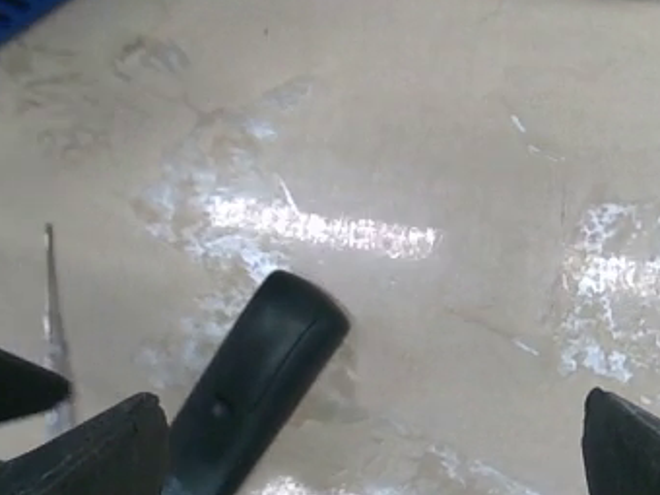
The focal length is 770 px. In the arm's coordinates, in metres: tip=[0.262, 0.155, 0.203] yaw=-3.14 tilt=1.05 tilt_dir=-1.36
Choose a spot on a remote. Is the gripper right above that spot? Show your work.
Remote: pixel (243, 404)
Going straight down, the gripper lands at: (530, 417)
Offset right in the image: about -0.127 m
Offset up in the image: about 0.005 m
Image right, in the arm's axes = (cos(yaw), sin(yaw)) = (cos(-3.14), sin(-3.14)) = (-1.000, -0.002)
Image up, in the arm's axes = (-sin(yaw), cos(yaw)) = (0.002, -1.000)
Move = offset right * image right + offset up * image up = -0.127 * (-1.000, -0.002) + 0.005 * (0.002, -1.000) = (0.127, -0.005) m
Goal = tip + move = (0.262, 0.155) + (0.127, -0.005) = (0.389, 0.150) m
Distance to move = sqrt(0.127^2 + (-0.005)^2) = 0.127 m
Lined up (within 0.02 m)? 0.127 >= 0.02, so no
